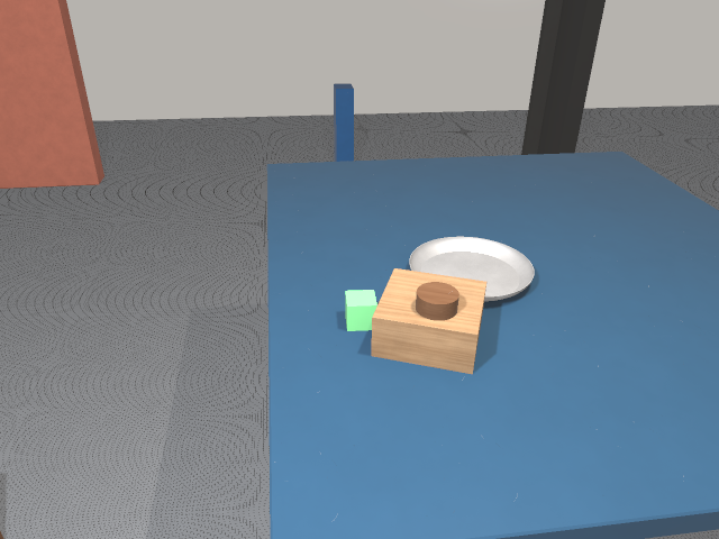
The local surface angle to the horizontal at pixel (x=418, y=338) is 90°.
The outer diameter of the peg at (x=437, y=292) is 49 millimetres.
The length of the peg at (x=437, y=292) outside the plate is 22 millimetres.
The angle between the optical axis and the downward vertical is 60°.
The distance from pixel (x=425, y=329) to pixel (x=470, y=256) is 283 millimetres.
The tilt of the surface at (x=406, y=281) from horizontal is 0°.
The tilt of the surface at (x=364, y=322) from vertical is 0°.
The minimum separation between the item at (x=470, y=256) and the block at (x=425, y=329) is 14 millimetres.
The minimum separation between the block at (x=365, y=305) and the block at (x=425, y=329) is 7 millimetres.
